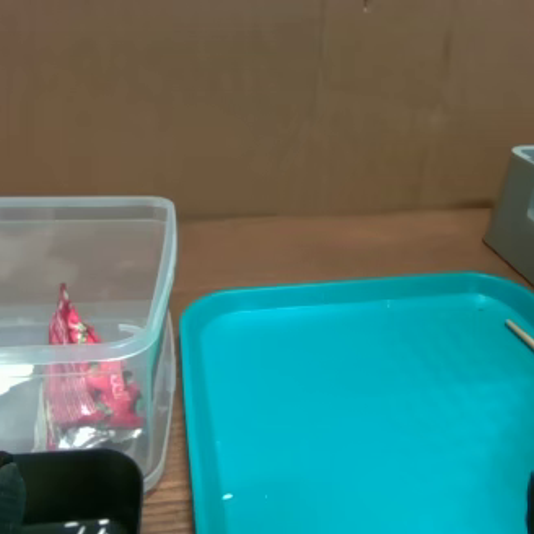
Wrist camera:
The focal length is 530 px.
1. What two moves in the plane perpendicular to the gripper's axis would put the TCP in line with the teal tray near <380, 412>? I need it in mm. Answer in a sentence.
The in-plane displacement from the gripper axis to the teal tray near <380, 412> amounts to 67 millimeters right and 148 millimeters down.
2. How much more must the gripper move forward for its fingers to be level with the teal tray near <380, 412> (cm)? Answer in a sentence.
The teal tray near <380, 412> lies ahead of the gripper tips, along the gripper axis, by 20.5 centimeters.
